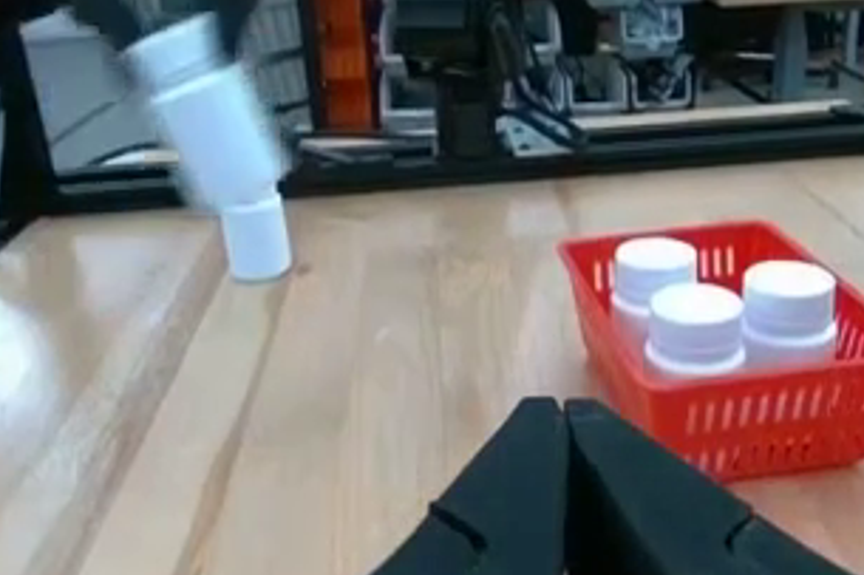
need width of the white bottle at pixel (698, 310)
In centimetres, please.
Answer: My estimate is 3.4 cm.
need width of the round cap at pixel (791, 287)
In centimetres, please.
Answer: My estimate is 3.4 cm.
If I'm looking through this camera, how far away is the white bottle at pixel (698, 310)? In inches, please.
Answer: 14.0 in or so.
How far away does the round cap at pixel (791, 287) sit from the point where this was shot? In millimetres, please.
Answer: 364 mm.
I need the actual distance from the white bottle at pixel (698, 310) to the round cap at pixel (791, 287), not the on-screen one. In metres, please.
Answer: I'd say 0.041 m.
